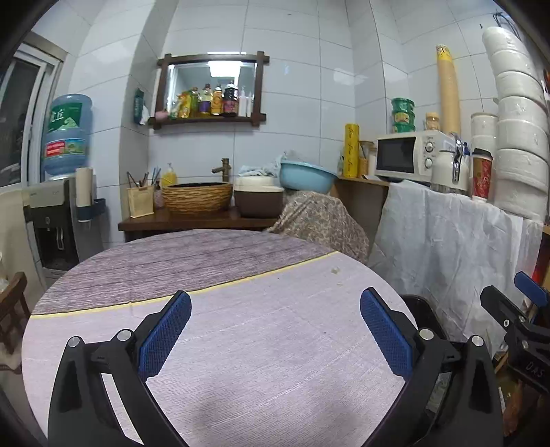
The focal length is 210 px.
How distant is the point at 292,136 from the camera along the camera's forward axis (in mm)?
1339

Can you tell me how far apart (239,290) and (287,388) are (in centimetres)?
22.2

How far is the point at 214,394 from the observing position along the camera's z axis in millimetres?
172

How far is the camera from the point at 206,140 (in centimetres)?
122.3

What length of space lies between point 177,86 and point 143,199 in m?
0.816

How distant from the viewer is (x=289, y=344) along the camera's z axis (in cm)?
26.1

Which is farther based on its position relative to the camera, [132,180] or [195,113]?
[195,113]

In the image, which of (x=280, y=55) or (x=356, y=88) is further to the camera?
(x=356, y=88)

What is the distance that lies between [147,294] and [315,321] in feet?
1.005

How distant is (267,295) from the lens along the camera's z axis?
376 mm

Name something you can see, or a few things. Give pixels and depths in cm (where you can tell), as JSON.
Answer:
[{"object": "basket", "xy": [196, 198], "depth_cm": 91.3}, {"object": "water dispenser", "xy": [64, 206]}]

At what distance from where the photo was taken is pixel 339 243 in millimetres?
1071

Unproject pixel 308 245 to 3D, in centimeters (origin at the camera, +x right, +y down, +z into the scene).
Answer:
(9.9, 4.3, 63.0)

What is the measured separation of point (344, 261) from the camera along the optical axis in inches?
21.02

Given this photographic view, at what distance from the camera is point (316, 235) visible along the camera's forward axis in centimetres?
103.1

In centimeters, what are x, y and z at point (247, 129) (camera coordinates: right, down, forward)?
(-18.4, -66.3, 126.2)

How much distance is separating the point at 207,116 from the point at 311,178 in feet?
2.448

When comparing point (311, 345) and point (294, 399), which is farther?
point (311, 345)
